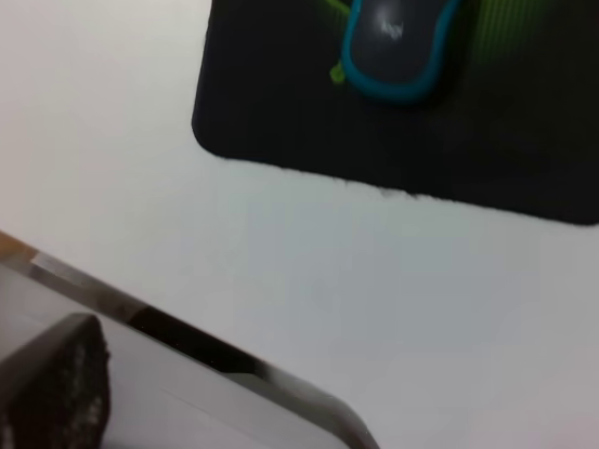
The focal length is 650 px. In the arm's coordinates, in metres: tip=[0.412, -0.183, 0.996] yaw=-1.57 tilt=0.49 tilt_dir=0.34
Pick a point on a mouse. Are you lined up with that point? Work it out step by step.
Mouse: pixel (406, 13)
Where the gripper would land: (416, 275)
Gap right in the picture ≈ -0.001 m
Gap up in the picture ≈ 0.137 m
Picture right, in the arm's axes = (cos(yaw), sin(yaw)) = (cos(-1.57), sin(-1.57)) = (0.001, -1.000)
Picture up, in the arm's axes = (-sin(yaw), cos(yaw)) = (1.000, 0.001)
Move = gap right × picture right + gap up × picture up = -0.001 × (0.001, -1.000) + 0.137 × (1.000, 0.001) = (0.137, 0.001) m
Target = tip + move = (0.412, -0.183) + (0.137, 0.001) = (0.549, -0.182) m
Length of the move = √(0.137² + 0.001²) = 0.137 m
Lined up (within 0.02 m)? 0.137 ≥ 0.02, so no
